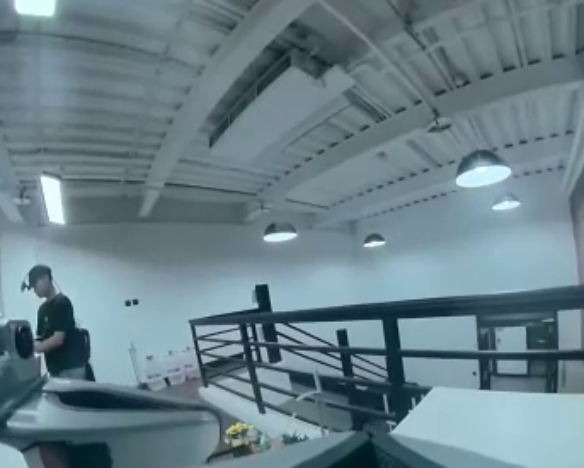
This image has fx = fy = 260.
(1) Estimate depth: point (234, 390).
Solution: 244.7 cm
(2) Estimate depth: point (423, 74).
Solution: 226.0 cm
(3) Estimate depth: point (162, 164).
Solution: 315.8 cm
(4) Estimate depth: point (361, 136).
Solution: 324.4 cm
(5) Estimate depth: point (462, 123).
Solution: 297.7 cm
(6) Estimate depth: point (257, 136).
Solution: 272.1 cm
